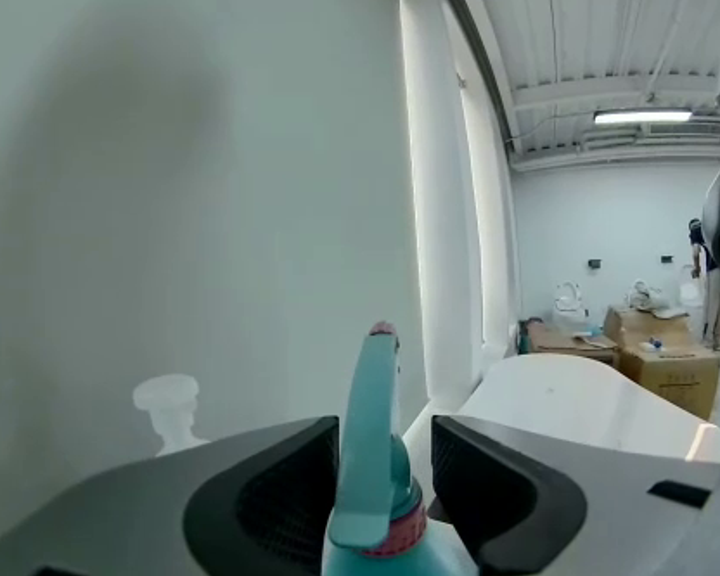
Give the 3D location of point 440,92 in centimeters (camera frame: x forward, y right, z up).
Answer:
(82.6, 28.6, 75.0)

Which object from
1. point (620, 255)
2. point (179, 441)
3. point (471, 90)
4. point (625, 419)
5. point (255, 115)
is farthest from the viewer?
point (620, 255)

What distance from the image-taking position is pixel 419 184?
35.60 inches

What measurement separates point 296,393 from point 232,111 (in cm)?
50.3

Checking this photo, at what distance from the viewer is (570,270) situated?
284.8 cm

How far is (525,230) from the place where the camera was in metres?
3.100

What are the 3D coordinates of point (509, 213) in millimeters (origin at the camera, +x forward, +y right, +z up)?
(2206, 1422, 728)

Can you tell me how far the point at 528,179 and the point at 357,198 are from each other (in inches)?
138.86

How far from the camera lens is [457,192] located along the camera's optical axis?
33.54 inches

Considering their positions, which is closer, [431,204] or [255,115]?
[255,115]

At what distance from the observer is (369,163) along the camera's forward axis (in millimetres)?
680

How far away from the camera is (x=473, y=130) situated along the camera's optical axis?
1.590m

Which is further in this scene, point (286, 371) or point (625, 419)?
point (625, 419)

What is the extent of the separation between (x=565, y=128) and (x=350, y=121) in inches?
132.09

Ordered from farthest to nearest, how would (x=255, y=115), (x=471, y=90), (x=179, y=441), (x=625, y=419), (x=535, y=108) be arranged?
1. (x=535, y=108)
2. (x=471, y=90)
3. (x=625, y=419)
4. (x=255, y=115)
5. (x=179, y=441)

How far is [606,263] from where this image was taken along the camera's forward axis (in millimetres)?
2575

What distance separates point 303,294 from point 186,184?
0.886 ft

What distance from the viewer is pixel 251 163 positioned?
1.335 ft

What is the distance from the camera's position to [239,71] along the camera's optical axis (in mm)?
369

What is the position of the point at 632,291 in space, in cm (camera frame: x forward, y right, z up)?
(232.2, 349.3, -4.0)

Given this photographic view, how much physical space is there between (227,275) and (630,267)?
4275mm

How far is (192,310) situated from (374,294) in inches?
17.44

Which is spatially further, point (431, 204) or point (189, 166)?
point (431, 204)
